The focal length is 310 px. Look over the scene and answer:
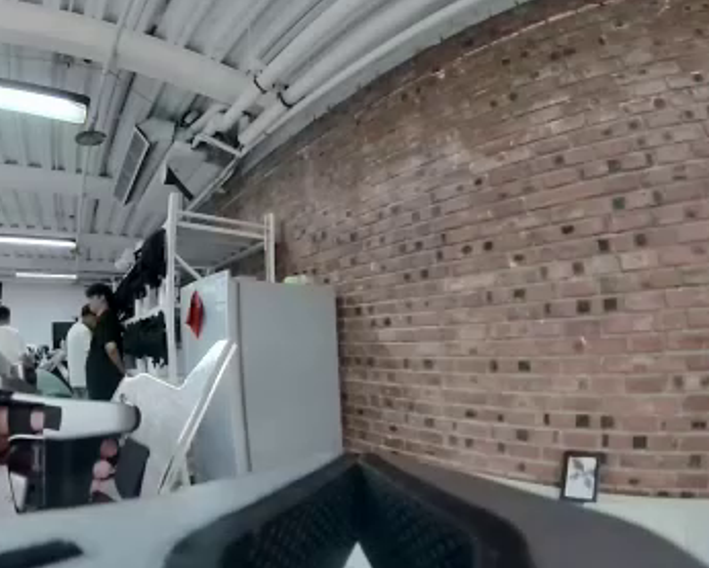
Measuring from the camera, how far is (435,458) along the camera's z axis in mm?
1079

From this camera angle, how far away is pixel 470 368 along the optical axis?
3.380ft

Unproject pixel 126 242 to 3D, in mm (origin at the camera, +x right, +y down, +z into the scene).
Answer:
(-3394, -653, 4066)

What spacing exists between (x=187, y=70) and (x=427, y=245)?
62.45 inches

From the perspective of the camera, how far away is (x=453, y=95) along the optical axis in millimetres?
1135

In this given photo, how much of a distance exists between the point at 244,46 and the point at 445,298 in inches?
68.83

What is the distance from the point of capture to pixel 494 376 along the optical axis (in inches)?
38.07

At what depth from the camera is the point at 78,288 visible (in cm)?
451.5

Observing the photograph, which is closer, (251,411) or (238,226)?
(251,411)

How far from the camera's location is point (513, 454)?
2.906 ft

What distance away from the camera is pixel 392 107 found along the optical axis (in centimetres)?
134.4

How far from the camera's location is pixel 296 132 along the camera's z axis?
6.075 ft

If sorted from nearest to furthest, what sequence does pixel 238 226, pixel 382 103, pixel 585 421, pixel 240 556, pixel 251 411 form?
pixel 240 556, pixel 585 421, pixel 251 411, pixel 382 103, pixel 238 226

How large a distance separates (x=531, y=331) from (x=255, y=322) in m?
0.953

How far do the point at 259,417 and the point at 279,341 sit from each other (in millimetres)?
294

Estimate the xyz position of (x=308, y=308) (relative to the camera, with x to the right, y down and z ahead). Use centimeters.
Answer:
(-19.5, 10.3, 129.4)

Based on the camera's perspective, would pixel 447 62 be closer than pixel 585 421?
No

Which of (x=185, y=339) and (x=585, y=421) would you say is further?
(x=185, y=339)

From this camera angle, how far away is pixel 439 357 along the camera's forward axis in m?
1.116

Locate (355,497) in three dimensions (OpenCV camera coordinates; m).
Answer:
(0.000, 0.075, 0.096)

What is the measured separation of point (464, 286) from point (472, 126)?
2.014ft

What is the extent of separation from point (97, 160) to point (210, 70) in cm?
169.3

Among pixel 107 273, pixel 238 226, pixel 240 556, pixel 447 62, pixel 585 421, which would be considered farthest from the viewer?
pixel 107 273
